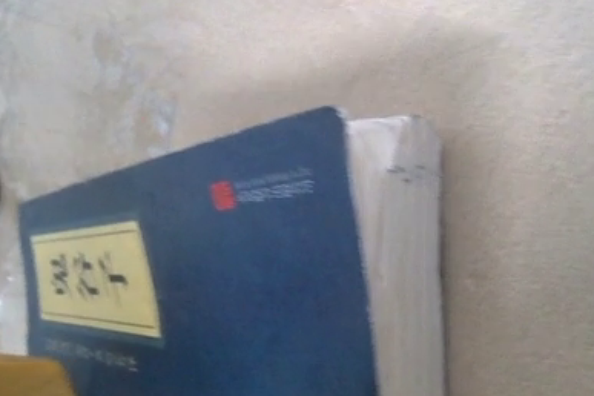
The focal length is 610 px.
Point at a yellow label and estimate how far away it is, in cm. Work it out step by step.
Position in the image: (91, 270)
Opposite edges: (87, 227), (101, 329)
Apparent size = sqrt((101 - 87)^2 + (329 - 227)^2) = 103 px
Real size ≈ 2.9 cm
Distance = focal length * real size / apparent size = 610 * 2.9 / 103 = 17.2 cm
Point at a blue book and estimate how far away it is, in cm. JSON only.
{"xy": [206, 306], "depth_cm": 12.8}
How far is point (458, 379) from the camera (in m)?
0.11
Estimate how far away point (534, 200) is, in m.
0.10
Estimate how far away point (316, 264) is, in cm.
10.1
